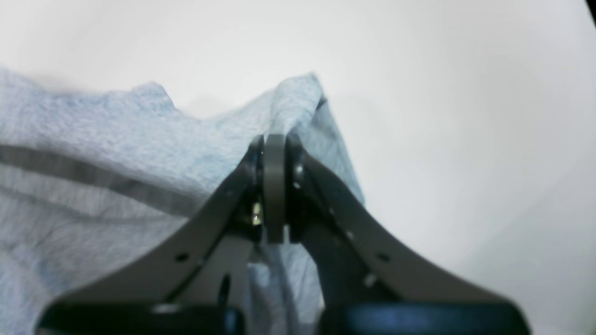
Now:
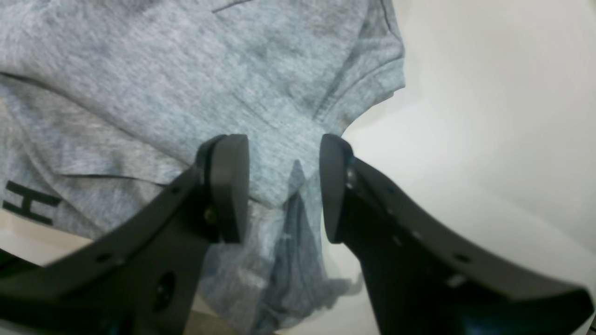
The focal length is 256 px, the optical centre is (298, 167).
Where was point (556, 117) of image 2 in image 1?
[505, 224]
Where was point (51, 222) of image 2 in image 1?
out of view
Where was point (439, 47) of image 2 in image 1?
[391, 189]
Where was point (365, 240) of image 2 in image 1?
on the gripper
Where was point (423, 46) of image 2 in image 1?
[378, 191]
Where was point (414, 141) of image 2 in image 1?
hidden
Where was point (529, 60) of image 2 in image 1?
[467, 185]
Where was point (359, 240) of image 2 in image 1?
on the gripper
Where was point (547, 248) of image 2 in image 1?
out of view
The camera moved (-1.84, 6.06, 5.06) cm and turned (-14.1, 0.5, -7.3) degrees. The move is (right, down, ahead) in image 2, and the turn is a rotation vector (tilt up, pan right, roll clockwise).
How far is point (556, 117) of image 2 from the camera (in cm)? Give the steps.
Match in image 1: (505, 224)
Lens distortion: small
With the camera's turn undone = (505, 224) rotated by (14.1, -0.5, 7.3) degrees = (490, 185)
Parallax in y = 185 − 117 = 68 px
Pixels from centre = 185 − 167 = 18 px
Depth = (focal length × move down − pixels from centre × move ahead) ÷ parallax = (256 × 6.06 − 18 × 5.06) ÷ 68 = (1551.36 − 91.08) ÷ 68 = 1460.28 ÷ 68 = 21.5 cm
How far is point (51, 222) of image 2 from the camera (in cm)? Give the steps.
Match in image 1: out of view, so can't triangulate
Depth by eye ≈ 14.7 cm
